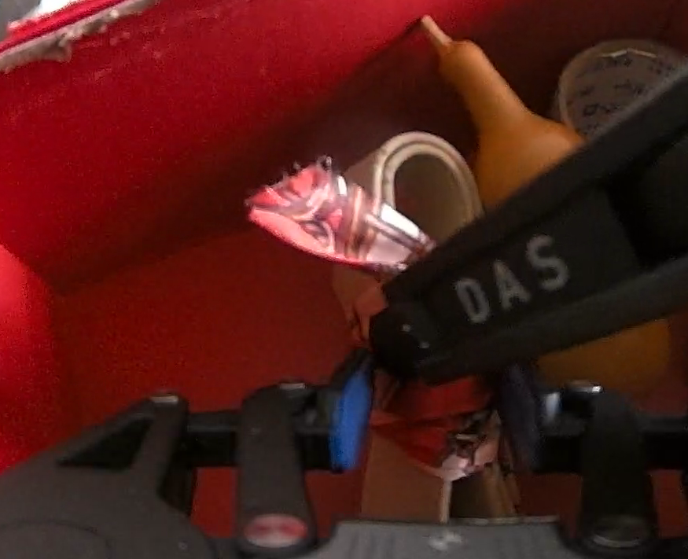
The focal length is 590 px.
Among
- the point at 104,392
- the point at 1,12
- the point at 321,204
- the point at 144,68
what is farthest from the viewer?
the point at 1,12

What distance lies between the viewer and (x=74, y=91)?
0.164 meters

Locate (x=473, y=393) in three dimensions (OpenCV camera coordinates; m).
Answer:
(0.028, 0.025, 0.125)

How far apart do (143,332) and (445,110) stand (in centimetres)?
16.0

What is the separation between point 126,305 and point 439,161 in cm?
15.4

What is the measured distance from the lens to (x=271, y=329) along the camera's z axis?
0.237 m

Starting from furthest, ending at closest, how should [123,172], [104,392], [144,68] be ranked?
[104,392] → [123,172] → [144,68]

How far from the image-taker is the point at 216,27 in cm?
16.4

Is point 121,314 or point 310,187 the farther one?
point 121,314

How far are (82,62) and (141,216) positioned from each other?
0.281ft

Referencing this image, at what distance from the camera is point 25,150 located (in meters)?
0.177

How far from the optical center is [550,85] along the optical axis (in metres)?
0.245

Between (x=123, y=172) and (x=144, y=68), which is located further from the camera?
(x=123, y=172)

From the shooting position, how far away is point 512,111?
184mm

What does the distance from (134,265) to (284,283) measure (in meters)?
0.072

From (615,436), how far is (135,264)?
0.222 meters

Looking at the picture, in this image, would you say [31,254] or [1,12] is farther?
[1,12]

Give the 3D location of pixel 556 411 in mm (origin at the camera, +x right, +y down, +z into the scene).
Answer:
(38, 25, 100)

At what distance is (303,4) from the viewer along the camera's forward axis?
6.59 inches

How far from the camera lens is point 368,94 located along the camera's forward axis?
217 millimetres

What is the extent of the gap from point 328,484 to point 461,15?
17.4cm

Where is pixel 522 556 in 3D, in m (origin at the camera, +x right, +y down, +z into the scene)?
(0.018, 0.031, 0.058)

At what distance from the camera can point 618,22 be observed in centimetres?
21.7
